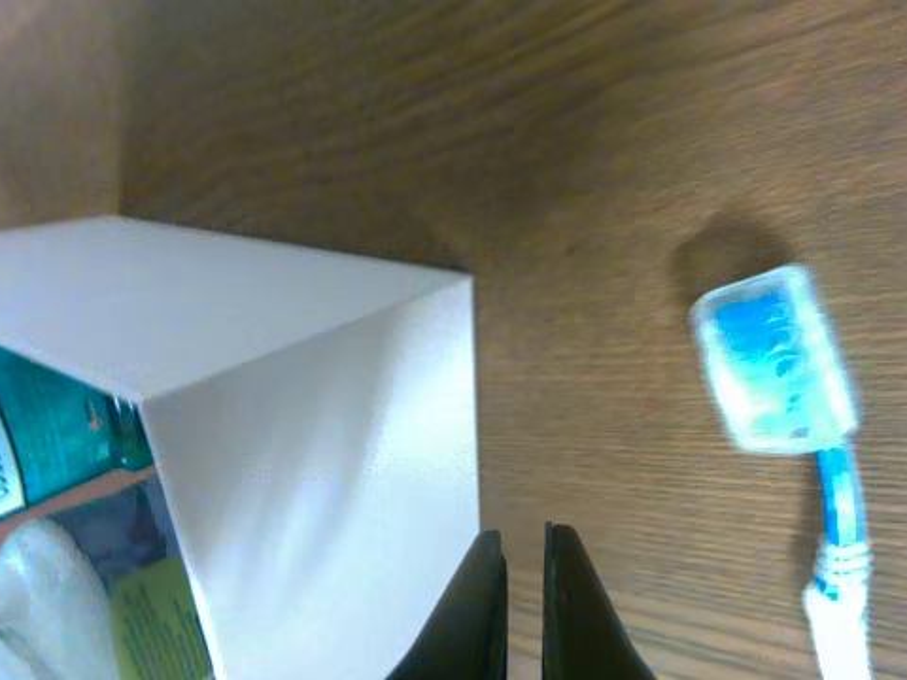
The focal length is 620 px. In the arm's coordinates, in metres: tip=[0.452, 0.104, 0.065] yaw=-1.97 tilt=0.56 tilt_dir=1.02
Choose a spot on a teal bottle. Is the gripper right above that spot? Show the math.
Teal bottle: pixel (19, 433)
Where the gripper would land: (663, 395)
Offset right in the image: about -0.197 m
Offset up in the image: about -0.037 m
Image right, in the arm's axes = (cos(yaw), sin(yaw)) = (cos(-1.97), sin(-1.97)) = (-0.389, -0.921)
Image up, in the arm's axes = (-sin(yaw), cos(yaw)) = (0.921, -0.389)
Move = offset right * image right + offset up * image up = -0.197 * (-0.389, -0.921) + (-0.037) * (0.921, -0.389) = (0.043, 0.196) m
Target = tip + move = (0.452, 0.104) + (0.043, 0.196) = (0.495, 0.300) m
Distance to move = sqrt(0.043^2 + 0.196^2) = 0.201 m
Lined up (within 0.02 m)? 0.201 >= 0.02, so no
